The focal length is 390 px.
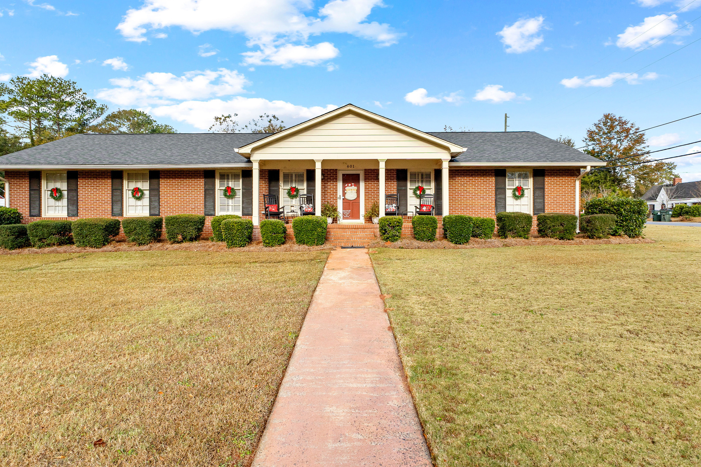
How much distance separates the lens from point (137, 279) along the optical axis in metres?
7.96

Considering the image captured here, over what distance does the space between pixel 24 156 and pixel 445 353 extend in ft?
59.4

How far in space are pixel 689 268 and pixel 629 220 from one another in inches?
252

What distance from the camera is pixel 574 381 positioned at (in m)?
3.36

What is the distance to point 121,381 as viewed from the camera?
11.1ft

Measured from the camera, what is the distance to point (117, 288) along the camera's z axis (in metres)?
7.05

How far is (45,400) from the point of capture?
3.07m

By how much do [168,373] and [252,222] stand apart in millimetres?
9610

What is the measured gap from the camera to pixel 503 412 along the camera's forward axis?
9.45ft

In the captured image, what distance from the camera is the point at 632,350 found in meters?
4.05

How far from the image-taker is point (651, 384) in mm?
3305

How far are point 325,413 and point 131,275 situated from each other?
715cm

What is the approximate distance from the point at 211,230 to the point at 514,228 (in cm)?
1097

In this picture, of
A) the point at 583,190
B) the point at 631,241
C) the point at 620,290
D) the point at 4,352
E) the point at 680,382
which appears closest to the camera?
the point at 680,382

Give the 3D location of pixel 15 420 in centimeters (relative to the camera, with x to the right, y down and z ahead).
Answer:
(-240, 133, 280)

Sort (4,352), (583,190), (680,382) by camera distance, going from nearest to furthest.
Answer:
1. (680,382)
2. (4,352)
3. (583,190)

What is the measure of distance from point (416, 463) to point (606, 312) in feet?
14.2

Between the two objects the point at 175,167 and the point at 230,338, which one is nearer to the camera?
the point at 230,338

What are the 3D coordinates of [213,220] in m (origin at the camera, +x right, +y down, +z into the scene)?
(-4.79, -0.49, 13.54)

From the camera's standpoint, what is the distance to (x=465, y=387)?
10.7 feet

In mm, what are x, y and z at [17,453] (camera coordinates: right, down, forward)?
(-2074, 1361, 2447)

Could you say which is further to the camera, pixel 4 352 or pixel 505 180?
pixel 505 180

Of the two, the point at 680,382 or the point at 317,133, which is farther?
the point at 317,133
